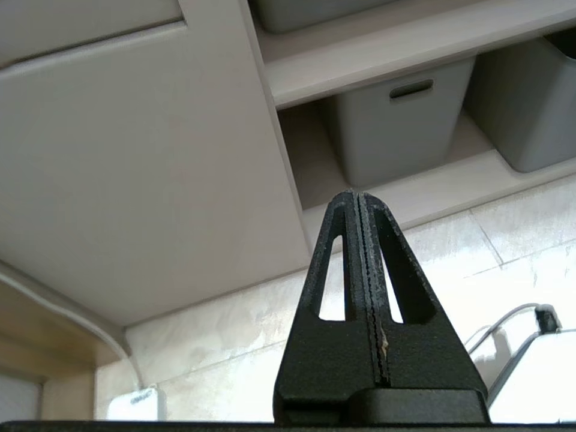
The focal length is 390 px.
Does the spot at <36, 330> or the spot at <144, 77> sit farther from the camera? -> spot at <36, 330>
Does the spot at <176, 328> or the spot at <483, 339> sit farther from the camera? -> spot at <176, 328>
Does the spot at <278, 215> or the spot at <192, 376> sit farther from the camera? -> spot at <192, 376>
